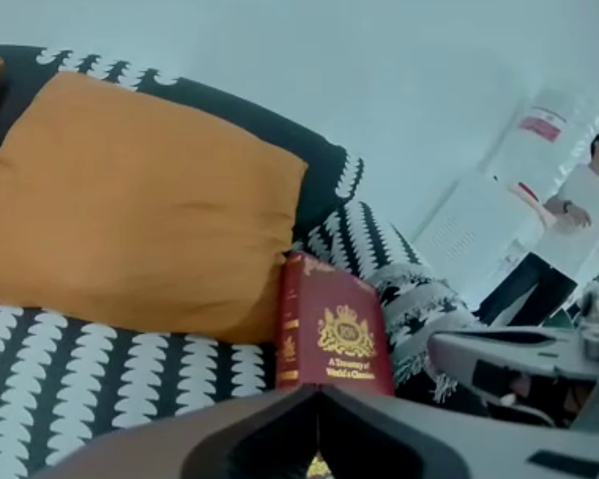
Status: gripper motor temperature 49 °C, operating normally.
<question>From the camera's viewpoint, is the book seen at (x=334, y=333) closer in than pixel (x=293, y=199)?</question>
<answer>Yes</answer>
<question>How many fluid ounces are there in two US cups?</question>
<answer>Two US cups contain 16 US fluid ounces.</answer>
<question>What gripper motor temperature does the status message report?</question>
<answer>49 °C</answer>
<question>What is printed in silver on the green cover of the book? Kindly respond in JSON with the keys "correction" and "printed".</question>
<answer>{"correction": "The book's cover is dark red and its printing is gold, rather than green and silver.", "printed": "An ornate crest above the title 'A Treasury of World's Classics'"}</answer>
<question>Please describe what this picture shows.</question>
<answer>The picture shows a gripper in front of a sofa with a black and white patterned cover, on which a cushion and a hardback volume rest, while part of a person and some pale objects are visible at the right.</answer>
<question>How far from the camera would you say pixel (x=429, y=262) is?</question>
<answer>78.4 centimetres</answer>
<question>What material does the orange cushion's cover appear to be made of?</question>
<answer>The cover appears to be made of woven fabric.</answer>
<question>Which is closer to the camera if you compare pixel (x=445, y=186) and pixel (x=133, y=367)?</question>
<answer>Pixel (x=133, y=367)</answer>
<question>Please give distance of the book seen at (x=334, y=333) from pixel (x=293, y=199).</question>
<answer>25.2 centimetres</answer>
